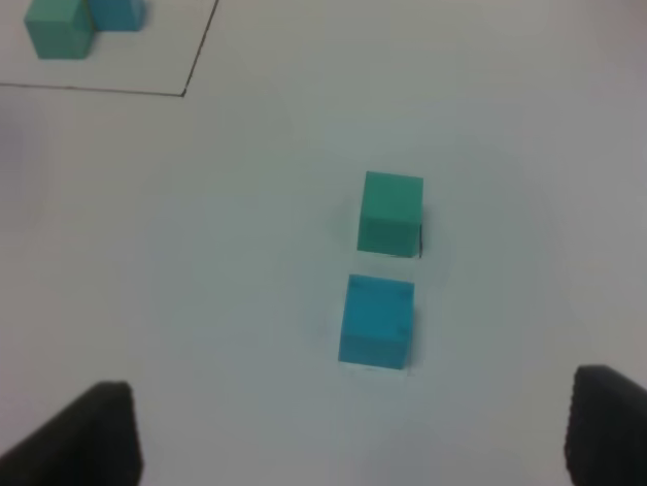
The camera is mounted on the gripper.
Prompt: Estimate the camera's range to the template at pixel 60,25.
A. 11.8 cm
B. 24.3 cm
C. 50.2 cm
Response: C. 50.2 cm

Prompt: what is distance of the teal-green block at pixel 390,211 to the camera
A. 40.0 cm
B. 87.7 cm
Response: A. 40.0 cm

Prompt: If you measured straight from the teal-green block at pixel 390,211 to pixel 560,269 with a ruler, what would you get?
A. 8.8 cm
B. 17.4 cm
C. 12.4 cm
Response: C. 12.4 cm

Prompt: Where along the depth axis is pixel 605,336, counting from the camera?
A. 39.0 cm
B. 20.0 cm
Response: A. 39.0 cm

